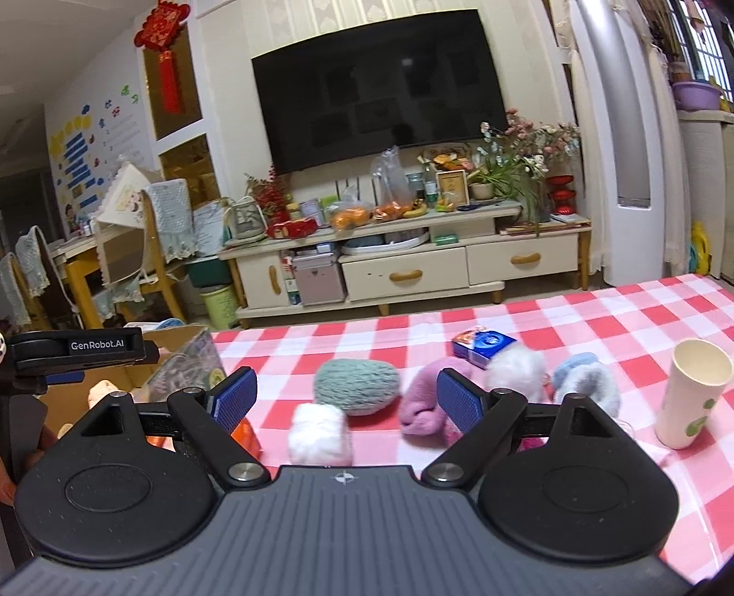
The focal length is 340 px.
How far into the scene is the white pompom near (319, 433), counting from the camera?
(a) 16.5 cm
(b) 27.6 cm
(b) 27.6 cm
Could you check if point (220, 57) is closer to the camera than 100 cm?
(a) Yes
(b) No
(b) No
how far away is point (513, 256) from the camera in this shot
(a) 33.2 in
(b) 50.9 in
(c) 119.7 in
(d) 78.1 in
(b) 50.9 in
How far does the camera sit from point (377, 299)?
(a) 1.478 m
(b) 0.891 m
(a) 1.478 m
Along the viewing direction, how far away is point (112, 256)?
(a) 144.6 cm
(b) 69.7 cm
(a) 144.6 cm
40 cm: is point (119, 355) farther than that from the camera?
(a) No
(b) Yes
(a) No
